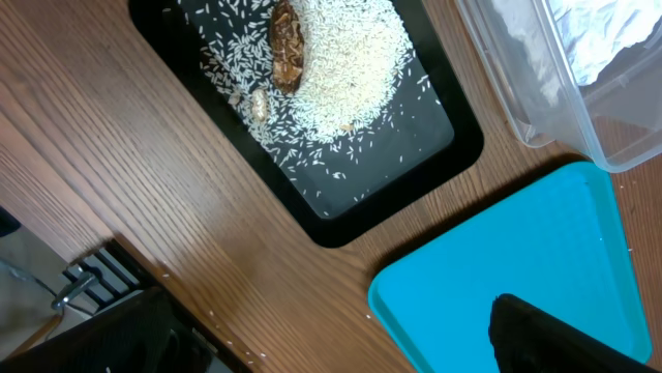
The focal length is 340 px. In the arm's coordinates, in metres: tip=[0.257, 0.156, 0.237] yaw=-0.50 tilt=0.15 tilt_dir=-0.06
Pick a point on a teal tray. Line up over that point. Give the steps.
Teal tray: pixel (539, 250)
Where the gripper would land: (298, 125)
Gap right in the picture ≈ 0.290 m
Gap up in the picture ≈ -0.160 m
Picture right, in the arm's axes = (cos(yaw), sin(yaw)) = (cos(-0.50), sin(-0.50)) = (0.878, -0.479)
Picture up, in the arm's axes = (-sin(yaw), cos(yaw)) = (0.479, 0.878)
Move = gap right × picture right + gap up × picture up = 0.290 × (0.878, -0.479) + (-0.160) × (0.479, 0.878) = (0.178, -0.279) m
Goal = tip + move = (0.257, 0.156) + (0.178, -0.279) = (0.435, -0.123) m
Length of the move = √(0.178² + (-0.279)²) = 0.331 m
Lined up before the move (within 0.02 m)? 0.331 ≥ 0.02, so no
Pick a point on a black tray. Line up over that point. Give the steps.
Black tray: pixel (438, 141)
Where the gripper would land: (298, 125)
Gap right in the picture ≈ 0.139 m
Gap up in the picture ≈ -0.020 m
Picture right, in the arm's axes = (cos(yaw), sin(yaw)) = (cos(-0.50), sin(-0.50)) = (0.878, -0.479)
Picture up, in the arm's axes = (-sin(yaw), cos(yaw)) = (0.479, 0.878)
Move = gap right × picture right + gap up × picture up = 0.139 × (0.878, -0.479) + (-0.020) × (0.479, 0.878) = (0.112, -0.084) m
Goal = tip + move = (0.257, 0.156) + (0.112, -0.084) = (0.369, 0.072) m
Length of the move = √(0.112² + (-0.084)²) = 0.140 m
Lined up before the move (within 0.02 m)? 0.140 ≥ 0.02, so no
